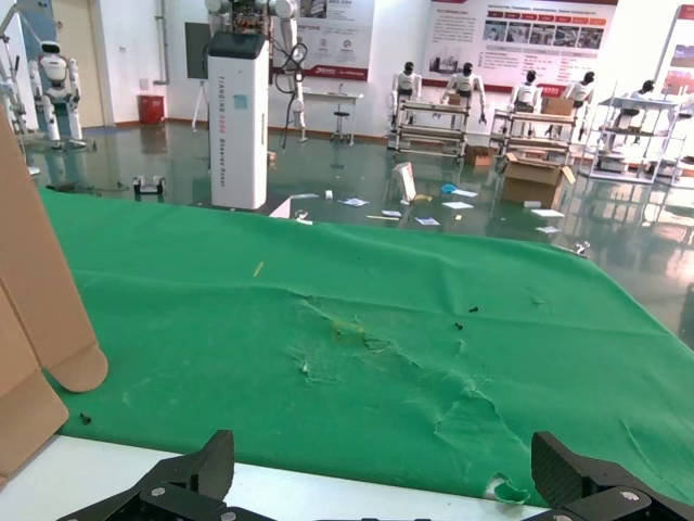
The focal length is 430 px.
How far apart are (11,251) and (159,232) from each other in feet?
1.329

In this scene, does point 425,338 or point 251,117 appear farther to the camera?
point 251,117

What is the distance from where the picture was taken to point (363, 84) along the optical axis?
6.742 metres

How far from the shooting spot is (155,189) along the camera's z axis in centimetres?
364.2

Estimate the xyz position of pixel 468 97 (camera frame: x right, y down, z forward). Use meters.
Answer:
(1.848, -2.563, 6.537)

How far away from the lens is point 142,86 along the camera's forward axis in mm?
6585

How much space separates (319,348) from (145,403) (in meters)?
0.171

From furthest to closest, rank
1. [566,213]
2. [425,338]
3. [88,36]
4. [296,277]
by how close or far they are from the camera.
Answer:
[88,36]
[566,213]
[296,277]
[425,338]

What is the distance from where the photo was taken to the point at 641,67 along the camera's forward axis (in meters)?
5.868

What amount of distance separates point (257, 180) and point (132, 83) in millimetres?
5326

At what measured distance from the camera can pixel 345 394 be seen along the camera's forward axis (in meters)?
0.385

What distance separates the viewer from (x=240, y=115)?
2338 mm

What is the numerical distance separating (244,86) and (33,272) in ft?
7.193

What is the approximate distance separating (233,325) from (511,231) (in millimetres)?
3438

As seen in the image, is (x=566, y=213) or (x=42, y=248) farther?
(x=566, y=213)

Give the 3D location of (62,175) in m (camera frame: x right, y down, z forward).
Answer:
(-2.737, -0.837, 4.008)

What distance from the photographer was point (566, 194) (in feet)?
16.273

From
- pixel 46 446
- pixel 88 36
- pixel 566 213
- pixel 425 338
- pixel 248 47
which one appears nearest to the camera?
pixel 46 446

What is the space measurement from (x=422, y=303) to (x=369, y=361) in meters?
0.158

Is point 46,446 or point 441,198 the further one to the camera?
point 441,198

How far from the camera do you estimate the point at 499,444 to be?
0.344m

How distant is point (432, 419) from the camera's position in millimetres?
364

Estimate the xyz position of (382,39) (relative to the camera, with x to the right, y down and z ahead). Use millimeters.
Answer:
(507, -3447, 6519)
